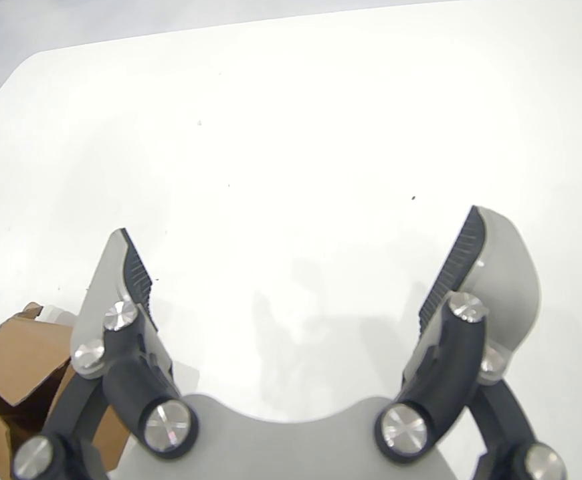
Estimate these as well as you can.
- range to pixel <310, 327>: 9.7 inches.
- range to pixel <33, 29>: 99.1 inches.
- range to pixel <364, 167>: 11.3 inches.
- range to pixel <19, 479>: 2.5 inches.
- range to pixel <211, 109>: 14.6 inches.
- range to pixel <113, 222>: 13.3 inches.
